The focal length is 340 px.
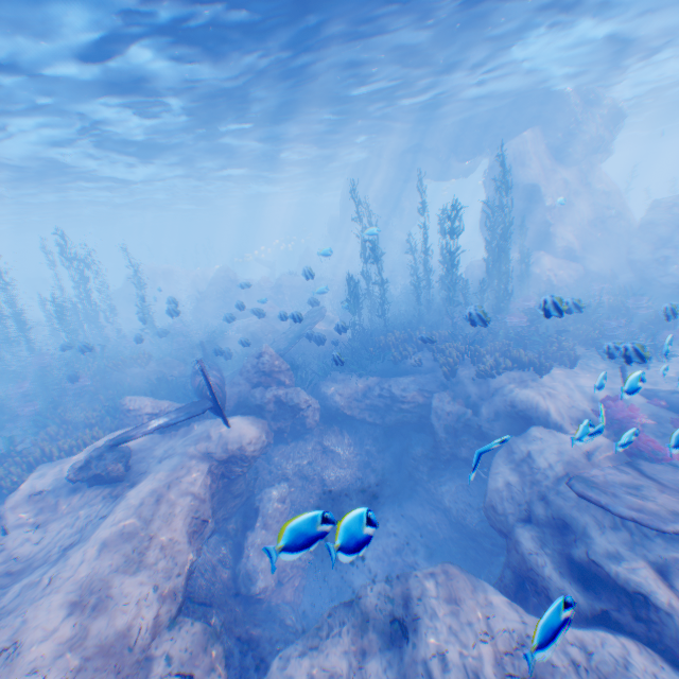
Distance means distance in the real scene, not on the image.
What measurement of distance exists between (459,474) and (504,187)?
12188 mm

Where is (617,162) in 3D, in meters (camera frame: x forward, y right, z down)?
(77.56, 63.63, -40.36)

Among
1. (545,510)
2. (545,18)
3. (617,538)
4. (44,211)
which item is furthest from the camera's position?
(44,211)

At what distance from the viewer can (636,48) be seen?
16656 mm

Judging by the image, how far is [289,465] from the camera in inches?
484

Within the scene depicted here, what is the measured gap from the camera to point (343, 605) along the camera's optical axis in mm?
7094

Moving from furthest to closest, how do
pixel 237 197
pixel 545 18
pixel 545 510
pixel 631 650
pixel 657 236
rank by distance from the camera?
pixel 237 197
pixel 657 236
pixel 545 18
pixel 545 510
pixel 631 650

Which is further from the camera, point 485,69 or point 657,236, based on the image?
point 657,236

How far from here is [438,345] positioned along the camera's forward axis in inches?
613

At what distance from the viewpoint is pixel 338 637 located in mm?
6418

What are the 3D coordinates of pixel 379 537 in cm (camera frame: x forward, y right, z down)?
(1381, 162, 805)

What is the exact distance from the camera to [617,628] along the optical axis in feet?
19.4

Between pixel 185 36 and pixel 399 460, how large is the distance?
16.9 metres

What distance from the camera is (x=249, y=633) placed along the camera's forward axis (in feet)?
28.9

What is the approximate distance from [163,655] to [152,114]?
66.4ft

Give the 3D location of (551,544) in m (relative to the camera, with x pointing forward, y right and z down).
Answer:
(7.27, 4.53, 4.40)

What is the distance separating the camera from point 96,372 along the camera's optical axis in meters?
17.7

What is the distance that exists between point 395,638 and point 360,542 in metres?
5.09

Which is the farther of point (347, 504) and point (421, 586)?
point (347, 504)

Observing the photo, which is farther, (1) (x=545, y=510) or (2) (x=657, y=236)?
(2) (x=657, y=236)

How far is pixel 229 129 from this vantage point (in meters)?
20.0

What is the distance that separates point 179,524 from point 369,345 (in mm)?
11089

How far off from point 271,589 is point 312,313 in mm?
11496
